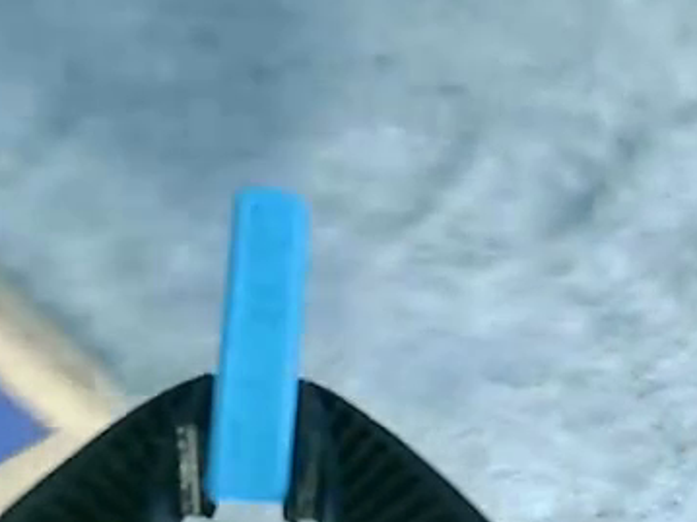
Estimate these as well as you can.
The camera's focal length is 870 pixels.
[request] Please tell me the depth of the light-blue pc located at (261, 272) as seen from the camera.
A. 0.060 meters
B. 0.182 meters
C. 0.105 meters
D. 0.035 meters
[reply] C
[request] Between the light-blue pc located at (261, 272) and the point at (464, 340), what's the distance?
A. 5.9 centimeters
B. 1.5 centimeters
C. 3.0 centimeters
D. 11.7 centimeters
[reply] A
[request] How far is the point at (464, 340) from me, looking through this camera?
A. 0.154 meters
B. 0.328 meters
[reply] A
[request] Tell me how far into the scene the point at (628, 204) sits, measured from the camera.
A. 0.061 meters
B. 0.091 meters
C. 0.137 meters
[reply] C
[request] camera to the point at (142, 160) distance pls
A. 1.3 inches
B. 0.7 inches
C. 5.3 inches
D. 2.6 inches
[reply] C
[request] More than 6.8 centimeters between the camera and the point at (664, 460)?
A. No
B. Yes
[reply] B
